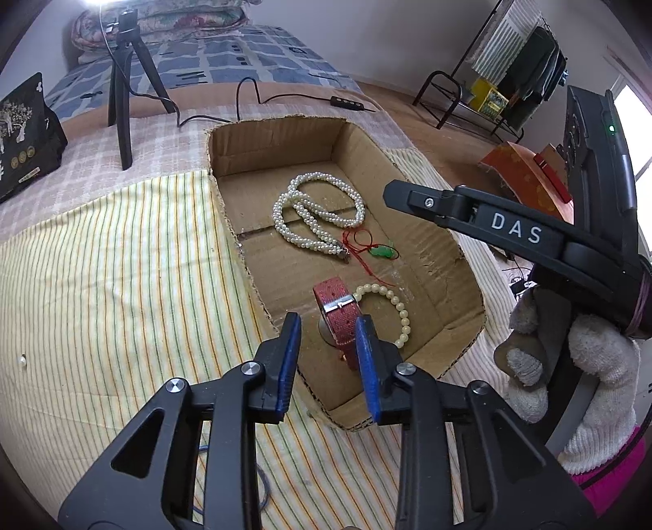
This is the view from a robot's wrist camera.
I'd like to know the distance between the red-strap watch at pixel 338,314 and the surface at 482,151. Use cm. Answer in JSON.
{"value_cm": 217.0}
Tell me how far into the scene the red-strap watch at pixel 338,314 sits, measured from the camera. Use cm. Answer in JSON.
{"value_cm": 14.1}
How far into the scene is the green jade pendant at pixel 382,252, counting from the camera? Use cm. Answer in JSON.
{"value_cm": 25.0}
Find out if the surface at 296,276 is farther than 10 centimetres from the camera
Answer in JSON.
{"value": true}
